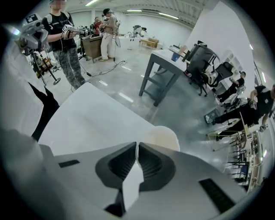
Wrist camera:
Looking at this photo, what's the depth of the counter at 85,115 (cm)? 16.3 cm
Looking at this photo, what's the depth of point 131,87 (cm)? 130.4 cm
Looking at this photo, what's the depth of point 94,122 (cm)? 16.0 cm
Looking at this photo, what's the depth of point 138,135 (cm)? 16.5 cm
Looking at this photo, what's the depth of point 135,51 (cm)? 246.1 cm
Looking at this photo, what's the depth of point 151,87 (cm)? 113.0 cm
